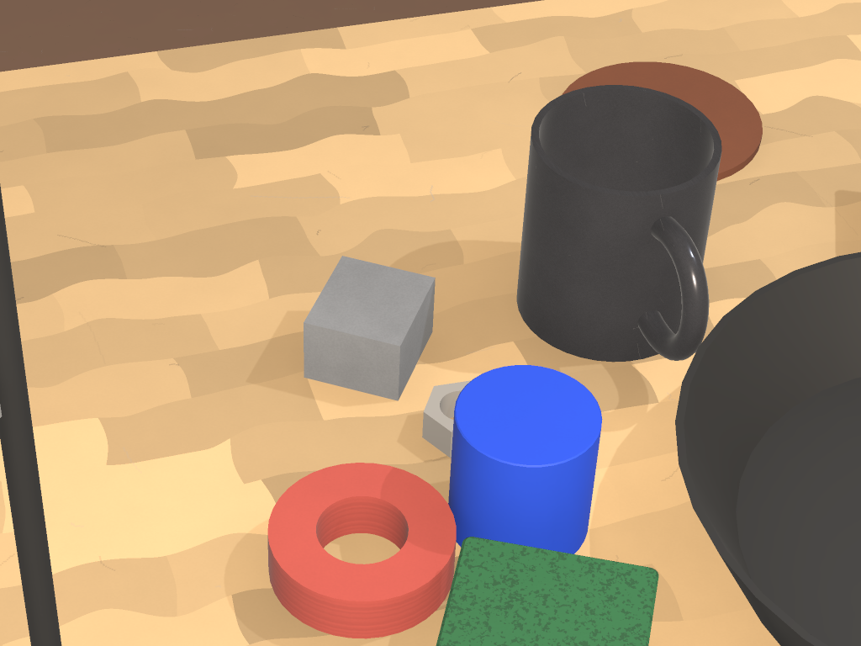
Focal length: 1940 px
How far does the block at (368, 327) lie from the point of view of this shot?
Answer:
73.6 cm
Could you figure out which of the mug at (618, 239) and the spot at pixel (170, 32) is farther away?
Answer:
the spot at pixel (170, 32)
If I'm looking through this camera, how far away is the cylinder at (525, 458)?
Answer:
65.0 cm
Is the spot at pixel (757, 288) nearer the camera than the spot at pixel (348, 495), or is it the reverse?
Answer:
the spot at pixel (348, 495)
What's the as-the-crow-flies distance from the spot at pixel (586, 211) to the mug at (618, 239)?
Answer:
1.6 cm
